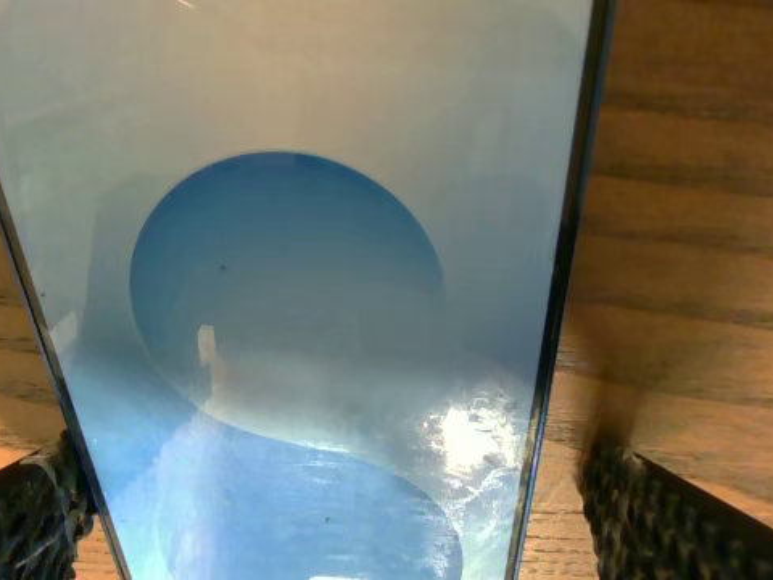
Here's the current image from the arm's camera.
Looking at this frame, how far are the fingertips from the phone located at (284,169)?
0.058 metres

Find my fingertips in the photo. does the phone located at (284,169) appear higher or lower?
higher

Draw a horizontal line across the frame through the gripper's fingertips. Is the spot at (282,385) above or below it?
above

